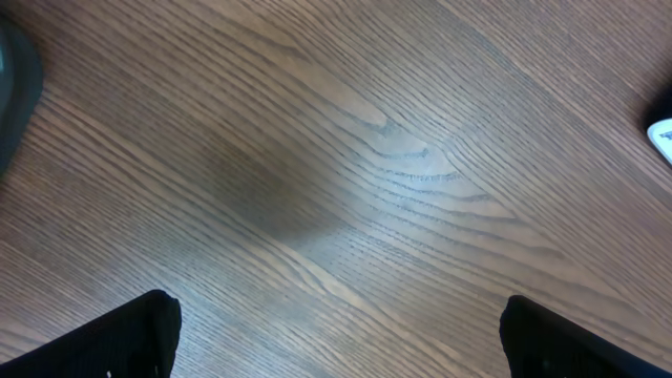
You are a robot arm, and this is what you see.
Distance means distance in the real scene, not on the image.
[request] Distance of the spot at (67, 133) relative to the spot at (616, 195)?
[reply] About 42.6 centimetres
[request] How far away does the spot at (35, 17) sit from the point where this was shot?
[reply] About 22.6 centimetres
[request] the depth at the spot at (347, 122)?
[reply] About 25.3 centimetres
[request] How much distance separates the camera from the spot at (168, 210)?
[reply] About 25.0 centimetres
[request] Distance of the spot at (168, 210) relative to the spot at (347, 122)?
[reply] About 14.7 centimetres
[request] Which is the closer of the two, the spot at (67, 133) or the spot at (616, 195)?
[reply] The spot at (67, 133)
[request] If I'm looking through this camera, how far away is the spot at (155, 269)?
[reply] About 25.6 centimetres
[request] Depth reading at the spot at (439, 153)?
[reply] About 26.2 centimetres
